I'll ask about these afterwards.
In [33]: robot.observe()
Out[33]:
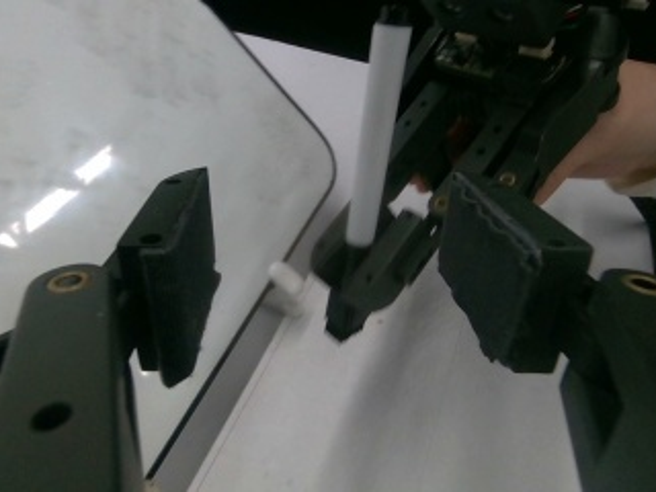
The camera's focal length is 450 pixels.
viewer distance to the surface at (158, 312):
8.1 centimeters
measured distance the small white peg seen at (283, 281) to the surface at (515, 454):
14.4 centimeters
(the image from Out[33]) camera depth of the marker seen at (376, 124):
14.7 centimeters
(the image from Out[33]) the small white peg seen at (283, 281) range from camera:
23.8 centimeters
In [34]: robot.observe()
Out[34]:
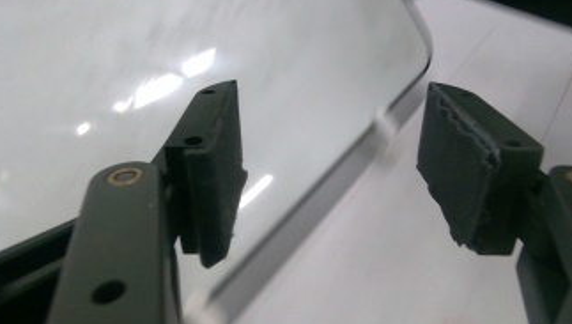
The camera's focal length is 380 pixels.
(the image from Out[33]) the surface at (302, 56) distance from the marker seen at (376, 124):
36.5 centimeters
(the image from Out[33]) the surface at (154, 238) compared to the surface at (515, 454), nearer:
The surface at (154, 238)
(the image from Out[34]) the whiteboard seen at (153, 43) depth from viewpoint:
19.2 centimeters
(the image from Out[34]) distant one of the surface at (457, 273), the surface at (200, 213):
The surface at (457, 273)
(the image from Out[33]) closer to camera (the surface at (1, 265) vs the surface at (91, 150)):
The surface at (1, 265)
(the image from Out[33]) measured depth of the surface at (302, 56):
47.1 centimeters
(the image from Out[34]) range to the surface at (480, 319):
21.2 centimeters
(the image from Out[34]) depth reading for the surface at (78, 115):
16.9 centimeters
